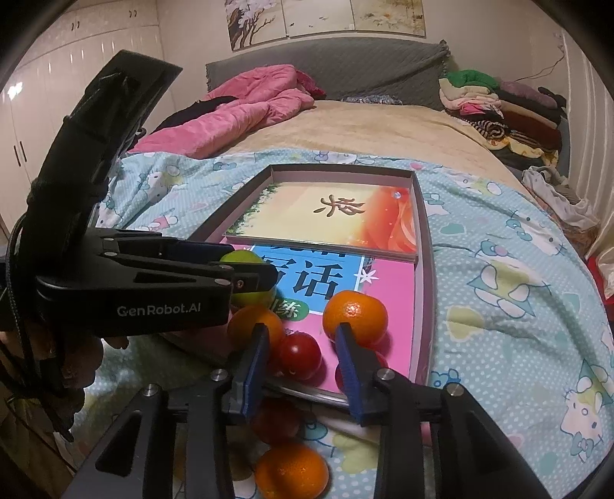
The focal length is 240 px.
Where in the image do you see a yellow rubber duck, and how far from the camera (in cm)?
I don't see the yellow rubber duck anywhere in the frame.
Report the depth value at pixel column 299, row 289. [cm]
Measured from the camera, pixel column 299, row 289 is 19.5 cm away.
At which pixel can you see a red tomato, and how far away, in cm?
column 300, row 355, 12.5 cm
Length of the straight line joining the orange at column 355, row 317 and pixel column 471, row 163? [cm]
The vector from the orange at column 355, row 317 to pixel column 471, row 163 has a length of 53.7 cm.
If I'm looking through this camera, how far away is the blue cartoon sheet at column 499, row 292? [cm]
The camera's distance to the blue cartoon sheet at column 499, row 292 comes out to 15.3 cm.
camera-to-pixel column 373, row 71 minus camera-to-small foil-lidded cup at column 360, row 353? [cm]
I can't tell, because I don't see any small foil-lidded cup.
